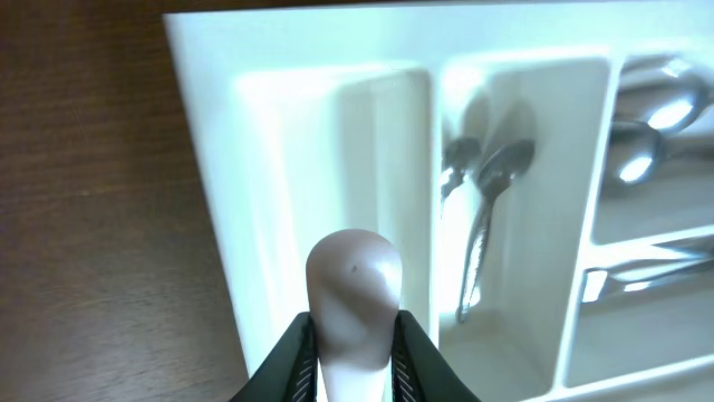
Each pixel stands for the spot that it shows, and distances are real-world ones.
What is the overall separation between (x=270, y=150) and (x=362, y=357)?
0.124 meters

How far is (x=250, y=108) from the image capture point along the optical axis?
0.166 metres

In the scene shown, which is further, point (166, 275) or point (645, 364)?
point (645, 364)

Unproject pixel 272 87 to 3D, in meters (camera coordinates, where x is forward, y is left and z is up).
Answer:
(0.166, 0.039, 0.053)

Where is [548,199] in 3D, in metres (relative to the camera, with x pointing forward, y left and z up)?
(0.191, -0.101, 0.001)

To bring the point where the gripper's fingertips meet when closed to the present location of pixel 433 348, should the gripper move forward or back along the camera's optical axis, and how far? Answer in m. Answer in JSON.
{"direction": "back", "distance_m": 0.024}

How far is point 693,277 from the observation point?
0.899 feet

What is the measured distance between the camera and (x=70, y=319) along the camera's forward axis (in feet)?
0.633

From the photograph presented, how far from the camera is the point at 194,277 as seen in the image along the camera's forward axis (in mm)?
200

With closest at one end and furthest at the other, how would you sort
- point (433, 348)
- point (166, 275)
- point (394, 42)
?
point (433, 348) → point (394, 42) → point (166, 275)

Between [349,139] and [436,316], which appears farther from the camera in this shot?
[436,316]

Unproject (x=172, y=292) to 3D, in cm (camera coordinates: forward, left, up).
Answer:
(20.0, 10.3, -5.0)

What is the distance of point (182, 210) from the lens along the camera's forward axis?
186 mm

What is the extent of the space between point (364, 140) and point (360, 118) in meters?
0.012

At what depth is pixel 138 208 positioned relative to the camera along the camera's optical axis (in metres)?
0.181

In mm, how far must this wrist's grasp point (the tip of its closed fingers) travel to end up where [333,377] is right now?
14

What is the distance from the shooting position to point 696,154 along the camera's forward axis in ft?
0.759

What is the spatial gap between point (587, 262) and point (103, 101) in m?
0.302

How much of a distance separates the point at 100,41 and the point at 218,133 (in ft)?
0.249

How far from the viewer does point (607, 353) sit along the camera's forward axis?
0.242 meters

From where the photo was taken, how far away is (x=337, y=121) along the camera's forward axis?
0.611 ft

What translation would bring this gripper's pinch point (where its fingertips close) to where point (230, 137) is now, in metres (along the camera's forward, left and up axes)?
(0.042, 0.047, 0.058)

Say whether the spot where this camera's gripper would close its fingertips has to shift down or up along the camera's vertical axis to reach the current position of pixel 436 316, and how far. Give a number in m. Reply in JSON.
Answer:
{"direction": "down", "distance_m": 0.041}

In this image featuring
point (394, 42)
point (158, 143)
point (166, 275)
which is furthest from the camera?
point (166, 275)

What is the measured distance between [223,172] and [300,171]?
5.8 centimetres

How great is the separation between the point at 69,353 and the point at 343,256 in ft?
0.685

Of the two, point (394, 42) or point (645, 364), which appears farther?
point (645, 364)
